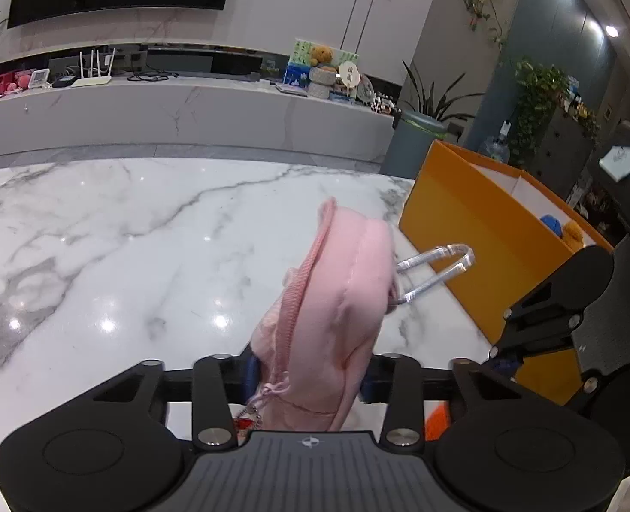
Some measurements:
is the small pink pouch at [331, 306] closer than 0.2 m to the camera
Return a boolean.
True
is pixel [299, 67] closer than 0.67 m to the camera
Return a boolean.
False
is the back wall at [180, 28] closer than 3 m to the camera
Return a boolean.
True
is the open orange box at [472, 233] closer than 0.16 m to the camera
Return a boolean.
False
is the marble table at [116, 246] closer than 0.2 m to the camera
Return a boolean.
False
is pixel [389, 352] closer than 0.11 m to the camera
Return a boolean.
False
